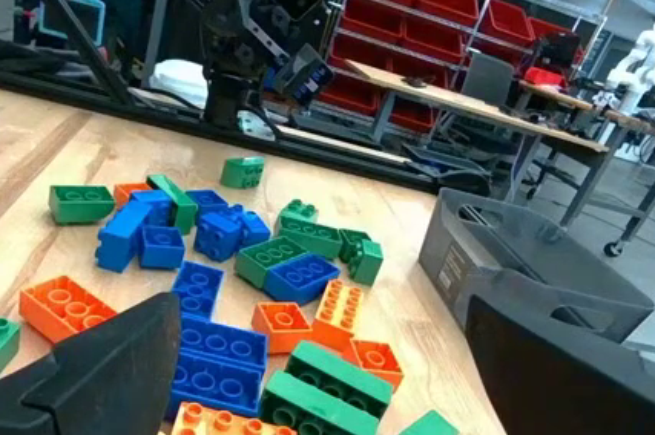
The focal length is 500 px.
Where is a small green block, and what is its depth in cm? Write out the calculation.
Pixel: (243, 167)
Edges: (223, 172), (261, 172)
Span in the image = 261 - 223 = 38 px
Physical span ≈ 4.8 cm
Distance = focal length * physical span / span in the image = 500 * 4.8 / 38 = 63.2 cm
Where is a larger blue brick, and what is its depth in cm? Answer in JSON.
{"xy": [298, 279], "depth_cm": 40.4}
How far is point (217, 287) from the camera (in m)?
0.359
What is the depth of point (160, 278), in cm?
39.0
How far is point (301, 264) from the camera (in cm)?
42.6
